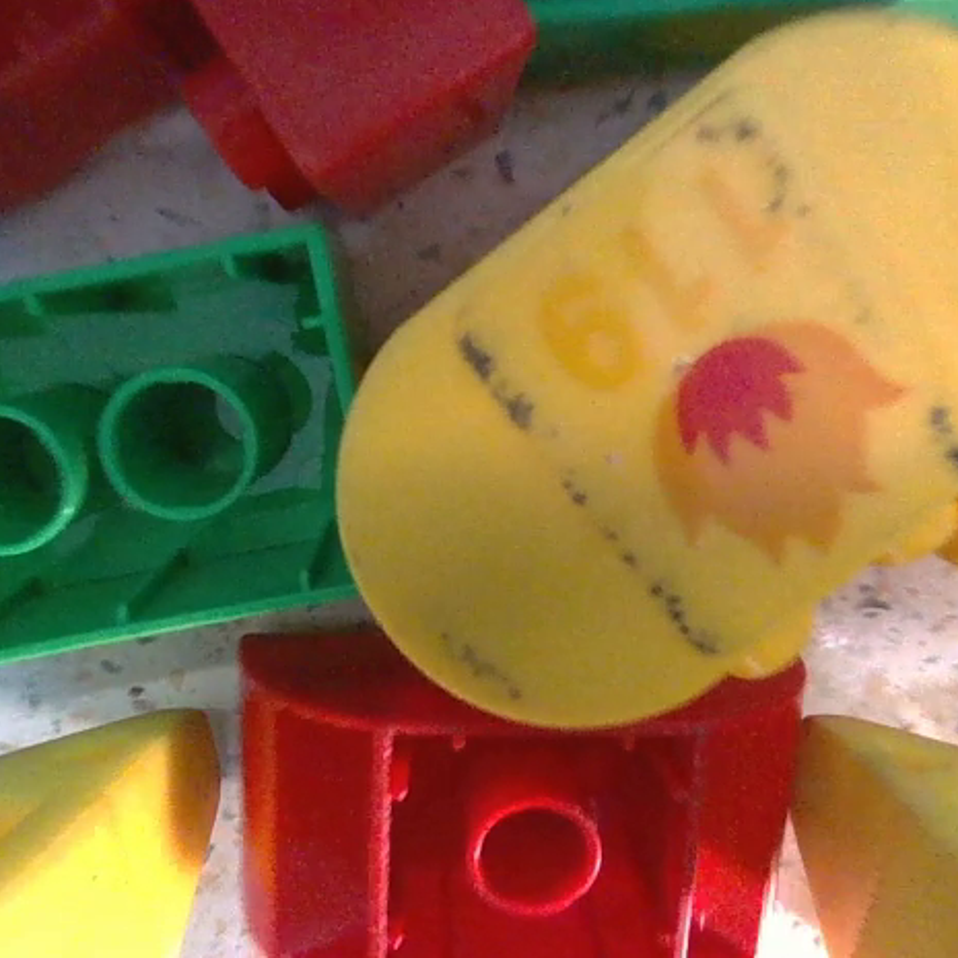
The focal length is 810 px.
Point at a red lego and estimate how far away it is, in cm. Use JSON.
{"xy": [423, 825], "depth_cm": 8.2}
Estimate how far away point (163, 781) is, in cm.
8.1
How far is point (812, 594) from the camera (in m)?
0.06
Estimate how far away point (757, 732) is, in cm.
7.8
